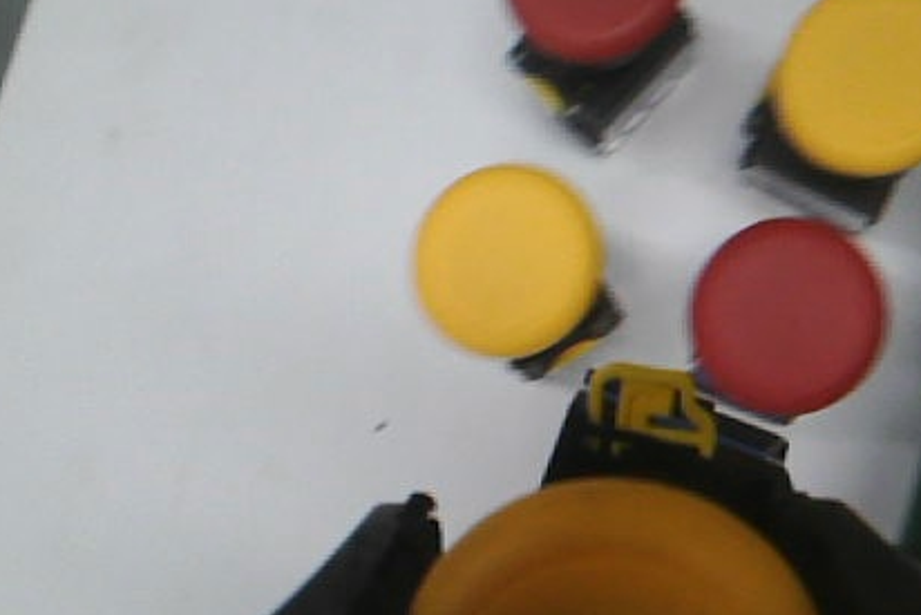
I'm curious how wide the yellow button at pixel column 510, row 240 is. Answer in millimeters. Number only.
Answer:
37
